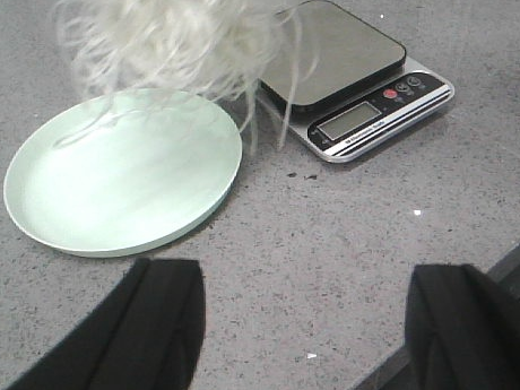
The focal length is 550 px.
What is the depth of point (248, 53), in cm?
36.6
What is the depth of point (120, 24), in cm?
33.3
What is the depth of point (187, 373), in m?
0.099
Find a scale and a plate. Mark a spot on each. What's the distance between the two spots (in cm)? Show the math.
Scale: pixel (366, 92), depth ≈ 49.3 cm
Plate: pixel (128, 169), depth ≈ 45.6 cm
Difference in the image plane ≈ 21.1 cm
Depth difference = 49.3 - 45.6 = 3.7 cm
Total distance = √(difference in the image plane² + depth difference²) = √(21.1² + 3.7²) = 21.4 cm
